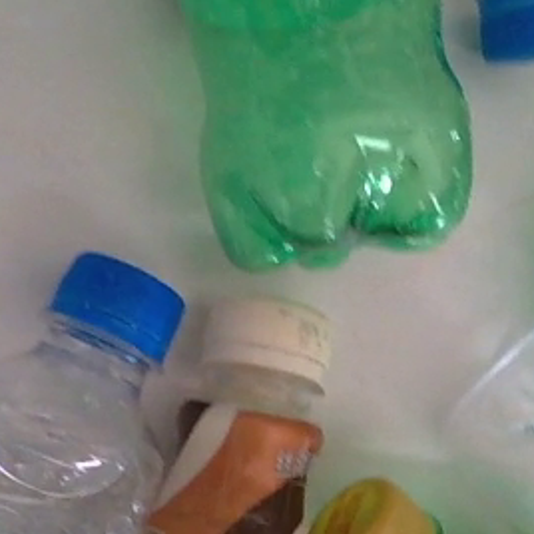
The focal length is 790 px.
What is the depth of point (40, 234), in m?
0.201
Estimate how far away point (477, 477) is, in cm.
22.7
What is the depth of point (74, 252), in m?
0.204
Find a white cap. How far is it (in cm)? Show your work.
Location: (271, 333)
Edges: (208, 325), (329, 351)
Apparent size = √((329 - 208)² + (351 - 325)²) = 124 px
True size ≈ 3.1 cm
Distance = focal length × true size / apparent size = 790 × 3.1 / 124 = 19.8 cm
